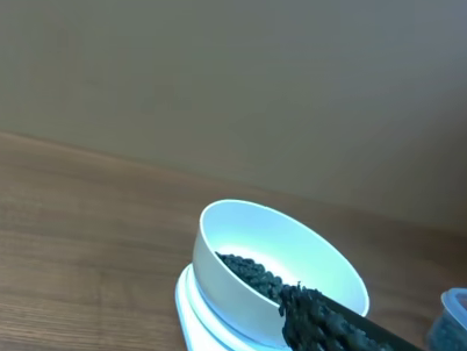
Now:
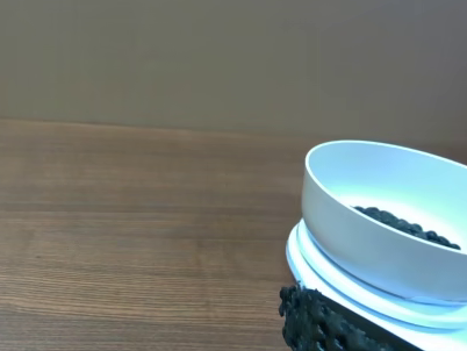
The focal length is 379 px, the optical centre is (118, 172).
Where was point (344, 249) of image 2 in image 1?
[217, 298]
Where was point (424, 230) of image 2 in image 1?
[282, 283]
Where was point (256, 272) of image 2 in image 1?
[147, 305]
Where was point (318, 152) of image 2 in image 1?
[212, 211]
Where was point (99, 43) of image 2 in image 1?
[41, 63]
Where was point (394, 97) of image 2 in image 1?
[288, 158]
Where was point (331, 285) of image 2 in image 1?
[205, 326]
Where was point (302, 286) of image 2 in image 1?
[182, 322]
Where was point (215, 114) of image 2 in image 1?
[139, 147]
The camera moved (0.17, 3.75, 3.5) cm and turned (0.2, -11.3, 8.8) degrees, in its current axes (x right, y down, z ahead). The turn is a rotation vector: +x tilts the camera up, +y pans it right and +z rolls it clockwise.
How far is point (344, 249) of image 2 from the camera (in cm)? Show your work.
Same point in image 1: (217, 298)
Lens distortion: small
With the camera's turn undone = (217, 298) rotated by (-0.2, 11.3, -8.8) degrees = (323, 286)
Disparity in y = 286 - 249 = 37 px
Pixels from centre = 286 - 172 = 114 px
Depth = (focal length × move down - pixels from centre × move ahead) / disparity = (379 × 3.75 - 114 × 3.5) / 37 = (1421.25 - 399) / 37 = 1022.25 / 37 = 27.6 cm
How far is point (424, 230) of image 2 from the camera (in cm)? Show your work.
Same point in image 1: (282, 283)
Lens distortion: too large to triangulate
Depth ≈ 34.0 cm
